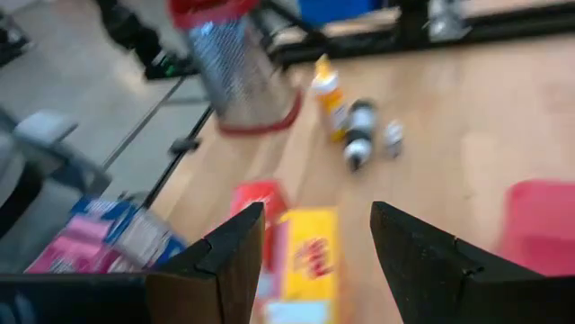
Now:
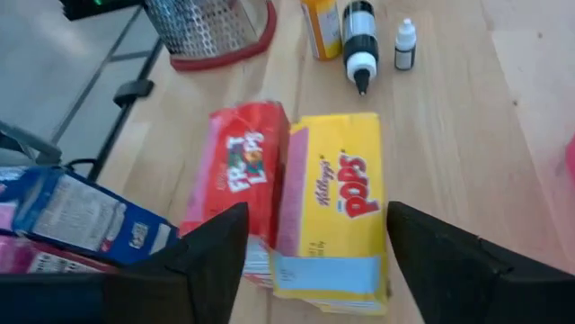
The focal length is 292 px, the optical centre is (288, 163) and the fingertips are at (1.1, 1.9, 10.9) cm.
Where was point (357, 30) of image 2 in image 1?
[357, 124]
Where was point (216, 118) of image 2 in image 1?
[238, 189]
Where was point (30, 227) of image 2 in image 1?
[114, 242]
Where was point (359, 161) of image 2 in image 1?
[324, 239]
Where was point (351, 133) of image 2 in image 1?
[320, 223]
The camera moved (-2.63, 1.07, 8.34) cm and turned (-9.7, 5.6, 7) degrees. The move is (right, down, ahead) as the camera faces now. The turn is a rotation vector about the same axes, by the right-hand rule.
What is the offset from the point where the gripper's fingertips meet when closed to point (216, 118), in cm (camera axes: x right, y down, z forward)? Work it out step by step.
In image 1: (238, 189)
Lens distortion: small
With the camera's turn undone = (238, 189) rotated by (9.7, -5.6, -7) degrees = (209, 147)
Disparity in y = 147 - 118 = 29 px
Pixels from centre = 147 - 163 = -16 px
Depth = (focal length · move down - pixels from centre · move ahead) / disparity = (292 · 1.07 - (-16) · 8.34) / 29 = (312.44 - (-133.44)) / 29 = 445.88 / 29 = 15.4 cm
Right of the camera = (x - centre x) · depth / focal length = (216 - 288) · 15.4 / 292 = -3.8 cm
Down from the camera = (y - centre y) · depth / focal length = (118 - 163) · 15.4 / 292 = -2.4 cm
Offset = (right, down, depth) - fingertips = (-3.8, -2.4, 15.4) - (1.1, 1.9, 10.9) = (-4.9, -4.3, 4.5) cm
If I closed now, would that point be between the fingertips? no
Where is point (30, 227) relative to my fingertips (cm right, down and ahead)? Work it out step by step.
In image 1: (114, 242)
Lens distortion: small
With the camera's turn undone = (114, 242) rotated by (9.7, -5.6, -7) degrees = (89, 217)
Disparity in x = 89 - 30 = 59 px
Pixels from centre = 89 - 288 = -199 px
Depth = (focal length · move right - pixels from centre · move ahead) / disparity = (292 · (-2.63) - (-199) · 8.34) / 59 = (-767.96 - (-1659.66)) / 59 = 891.7 / 59 = 15.1 cm
Right of the camera ≈ -13.5 cm
Down from the camera ≈ 3.3 cm
Offset = (right, down, depth) - fingertips = (-13.5, 3.3, 15.1) - (1.1, 1.9, 10.9) = (-14.6, 1.4, 4.2) cm
If I closed now, would that point be between the fingertips? no
